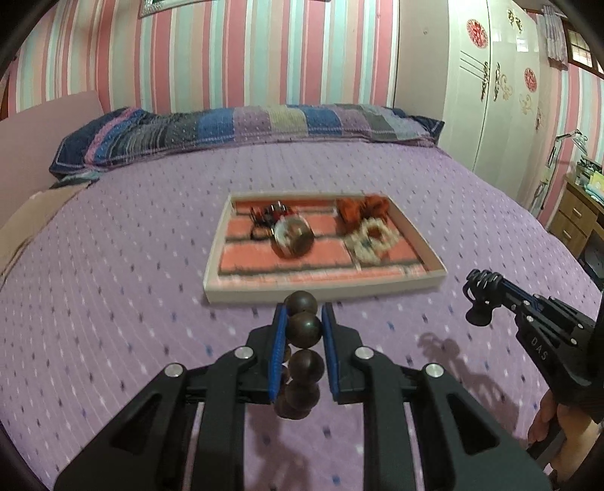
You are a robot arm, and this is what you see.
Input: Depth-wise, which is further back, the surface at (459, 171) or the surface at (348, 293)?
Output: the surface at (459, 171)
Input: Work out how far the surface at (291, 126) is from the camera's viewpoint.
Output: 93.1 centimeters
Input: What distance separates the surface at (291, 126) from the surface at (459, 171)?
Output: 78.3 centimeters
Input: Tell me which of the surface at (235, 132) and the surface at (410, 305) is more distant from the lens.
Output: the surface at (235, 132)
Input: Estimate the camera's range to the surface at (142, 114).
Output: 106.3 centimeters
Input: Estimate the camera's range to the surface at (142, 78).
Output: 100.9 centimeters
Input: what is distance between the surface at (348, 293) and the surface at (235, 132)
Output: 88.7 centimeters
